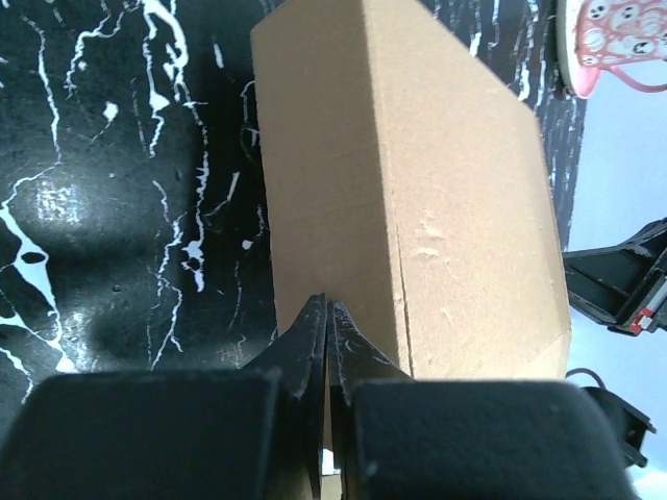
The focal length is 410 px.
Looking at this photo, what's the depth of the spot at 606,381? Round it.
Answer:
73cm
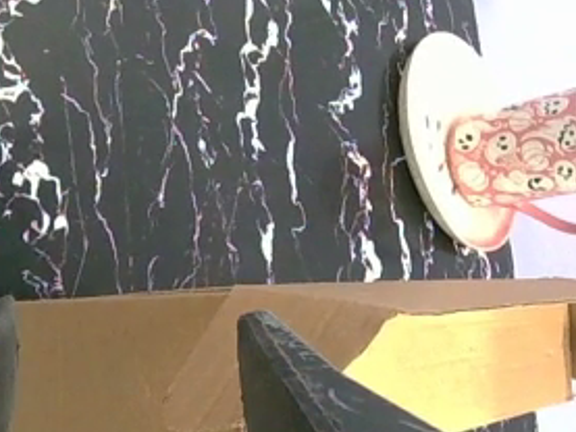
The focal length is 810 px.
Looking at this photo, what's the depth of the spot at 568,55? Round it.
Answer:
92cm
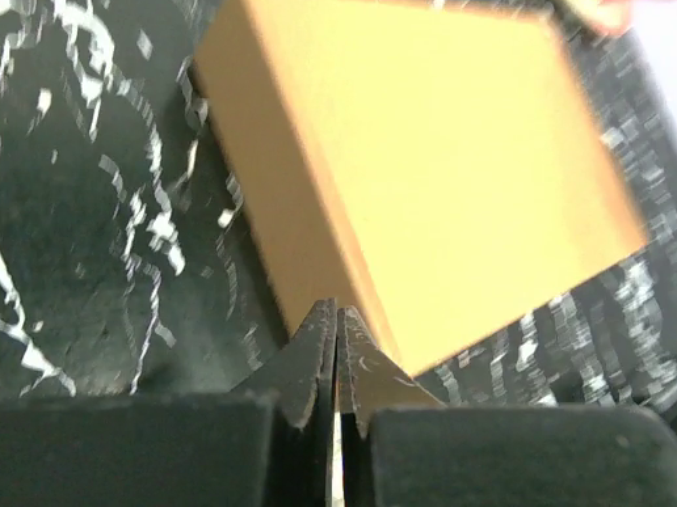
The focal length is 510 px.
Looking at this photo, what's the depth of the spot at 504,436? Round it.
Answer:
3cm
